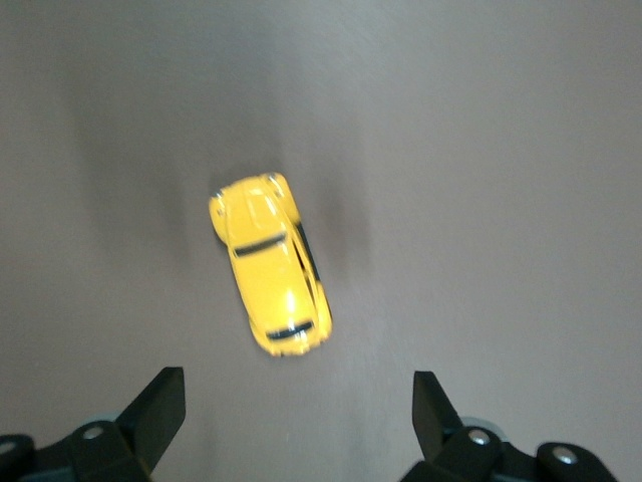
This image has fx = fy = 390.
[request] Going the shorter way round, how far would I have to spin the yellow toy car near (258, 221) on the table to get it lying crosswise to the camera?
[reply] 70 degrees
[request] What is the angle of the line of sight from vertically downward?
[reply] 5 degrees
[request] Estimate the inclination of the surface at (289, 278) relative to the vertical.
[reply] 83 degrees
